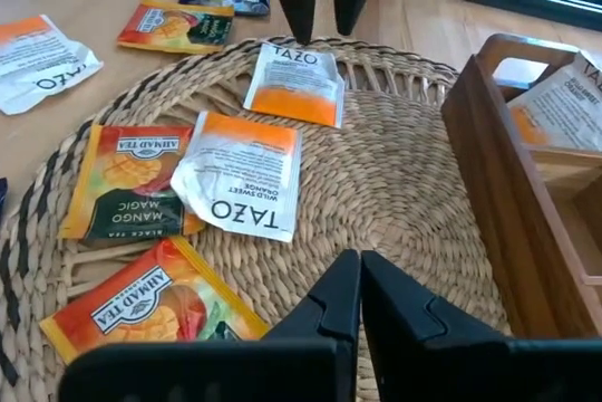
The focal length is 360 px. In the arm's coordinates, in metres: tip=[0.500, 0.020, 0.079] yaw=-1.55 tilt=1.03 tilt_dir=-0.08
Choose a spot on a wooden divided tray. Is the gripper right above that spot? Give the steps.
Wooden divided tray: at (535, 212)
Going straight down, the gripper lands at: (327, 342)
Offset right in the picture: about 0.099 m
Offset up in the picture: about 0.056 m
Picture right, in the arm's axes = (cos(yaw), sin(yaw)) = (cos(-1.55), sin(-1.55)) = (0.021, -1.000)
Picture up, in the arm's axes = (-sin(yaw), cos(yaw)) = (1.000, 0.021)
Move = offset right * picture right + offset up * picture up = 0.099 * (0.021, -1.000) + 0.056 * (1.000, 0.021) = (0.058, -0.098) m
Goal = tip + move = (0.500, 0.020) + (0.058, -0.098) = (0.558, -0.078) m
Length of the move = sqrt(0.058^2 + (-0.098)^2) = 0.114 m
Lined up (within 0.02 m)? 0.114 >= 0.02, so no
